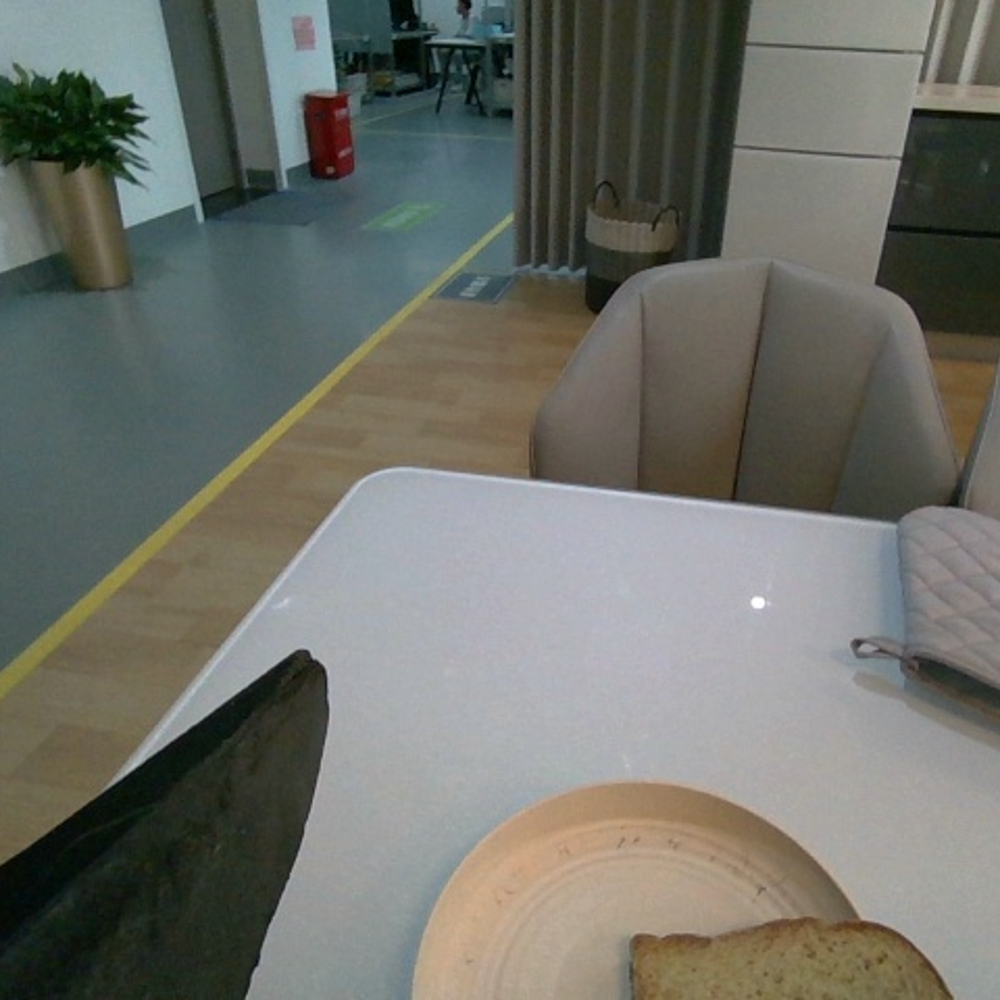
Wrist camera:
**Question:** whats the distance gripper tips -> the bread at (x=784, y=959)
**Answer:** about 34.7 centimeters

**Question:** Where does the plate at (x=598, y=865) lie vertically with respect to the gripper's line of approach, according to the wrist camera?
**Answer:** 32.9 centimeters down

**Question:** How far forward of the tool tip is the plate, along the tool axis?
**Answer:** about 22.1 centimeters

